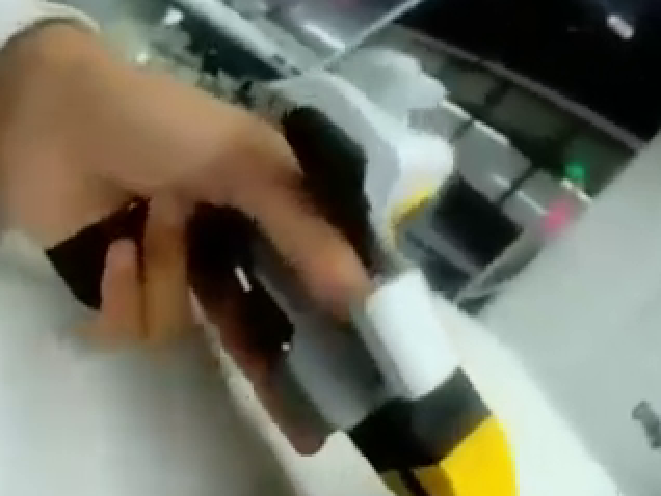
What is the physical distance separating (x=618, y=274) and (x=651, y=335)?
1.385 ft

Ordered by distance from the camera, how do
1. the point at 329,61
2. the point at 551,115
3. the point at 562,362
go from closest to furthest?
the point at 329,61 < the point at 562,362 < the point at 551,115

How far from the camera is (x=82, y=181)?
0.382ft

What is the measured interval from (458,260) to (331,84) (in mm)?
2545

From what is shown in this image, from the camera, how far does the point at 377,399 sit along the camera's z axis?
0.383ft

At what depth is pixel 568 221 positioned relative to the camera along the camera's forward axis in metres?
2.534

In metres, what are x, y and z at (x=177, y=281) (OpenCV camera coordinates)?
(-0.049, 0.010, 0.136)

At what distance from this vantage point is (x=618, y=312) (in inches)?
84.34

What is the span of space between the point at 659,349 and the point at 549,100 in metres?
2.712

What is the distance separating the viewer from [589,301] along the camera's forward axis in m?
2.273

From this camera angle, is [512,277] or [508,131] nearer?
[512,277]

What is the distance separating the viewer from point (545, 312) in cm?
242.6

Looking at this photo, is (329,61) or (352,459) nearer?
(352,459)

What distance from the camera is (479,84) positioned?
4472 millimetres

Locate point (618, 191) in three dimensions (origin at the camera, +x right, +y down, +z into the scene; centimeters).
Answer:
(178.9, -41.5, 235.4)

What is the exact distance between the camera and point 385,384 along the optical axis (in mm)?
115

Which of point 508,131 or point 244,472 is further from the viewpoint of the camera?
point 508,131

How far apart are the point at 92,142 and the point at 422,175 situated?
4.45 inches

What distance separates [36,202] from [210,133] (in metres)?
0.060

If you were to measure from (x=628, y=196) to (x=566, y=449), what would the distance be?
7.722 ft

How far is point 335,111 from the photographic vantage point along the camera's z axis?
0.152m

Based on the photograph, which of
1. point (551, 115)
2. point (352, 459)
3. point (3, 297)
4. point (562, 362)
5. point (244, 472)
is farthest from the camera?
point (551, 115)

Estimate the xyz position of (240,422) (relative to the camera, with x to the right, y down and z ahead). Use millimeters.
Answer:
(-42, 76, 183)
